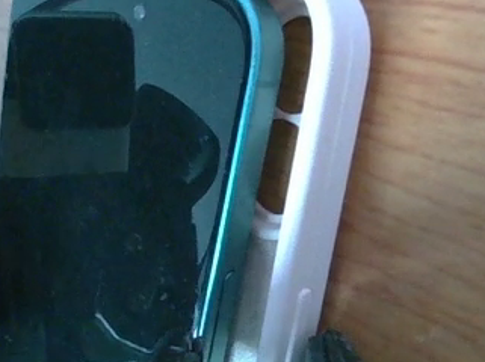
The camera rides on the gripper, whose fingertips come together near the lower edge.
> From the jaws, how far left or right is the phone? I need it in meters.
0.020 to the left
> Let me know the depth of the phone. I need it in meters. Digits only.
0.103
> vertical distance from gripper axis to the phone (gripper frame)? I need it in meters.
0.038 up
